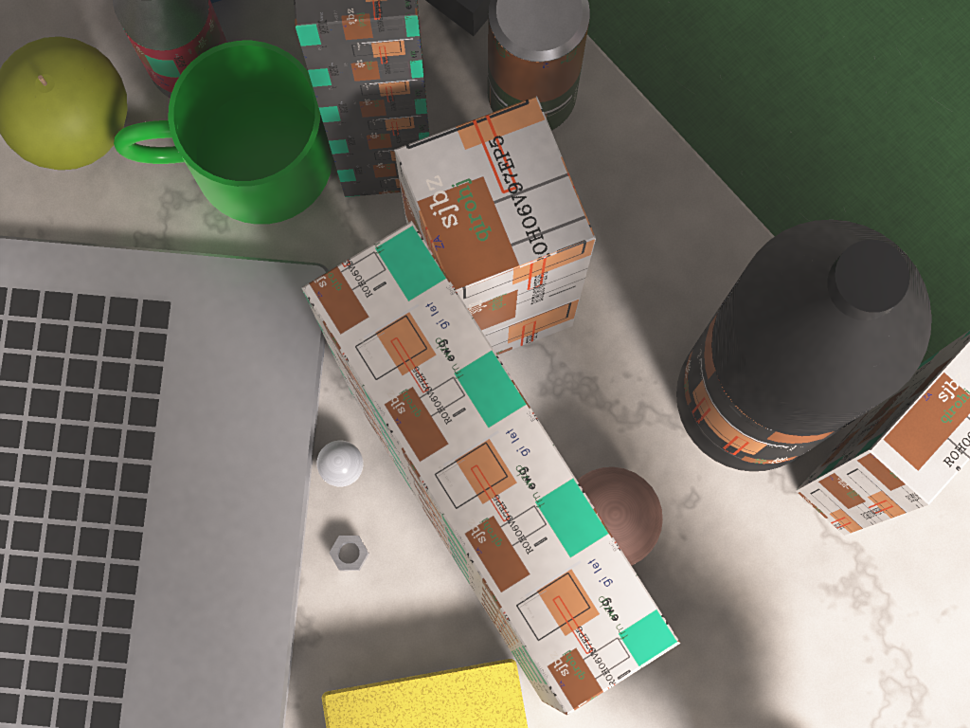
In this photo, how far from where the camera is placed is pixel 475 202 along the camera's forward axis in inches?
31.54

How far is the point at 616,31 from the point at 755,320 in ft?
3.205

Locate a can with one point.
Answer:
(536,54)

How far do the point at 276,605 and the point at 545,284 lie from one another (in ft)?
0.827

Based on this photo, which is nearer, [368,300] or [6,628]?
[368,300]

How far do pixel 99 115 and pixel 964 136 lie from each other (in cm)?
97.7

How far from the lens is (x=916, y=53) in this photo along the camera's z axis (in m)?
1.680

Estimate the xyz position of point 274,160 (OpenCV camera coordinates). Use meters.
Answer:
(-0.124, -0.120, 1.018)

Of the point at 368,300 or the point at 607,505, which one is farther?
the point at 607,505

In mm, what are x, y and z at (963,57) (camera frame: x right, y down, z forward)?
(466, -298, 1680)

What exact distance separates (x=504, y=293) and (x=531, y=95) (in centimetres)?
16.0

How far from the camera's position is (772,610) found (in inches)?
38.46

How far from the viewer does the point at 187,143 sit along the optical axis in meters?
0.984

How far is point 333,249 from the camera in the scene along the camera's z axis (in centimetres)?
101.3

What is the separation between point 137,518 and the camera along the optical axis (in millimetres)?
972

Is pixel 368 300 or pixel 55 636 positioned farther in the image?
pixel 55 636

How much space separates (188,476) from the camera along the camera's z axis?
0.977m

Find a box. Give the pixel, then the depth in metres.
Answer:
[501, 221], 0.800 metres

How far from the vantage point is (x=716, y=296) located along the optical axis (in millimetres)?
1008
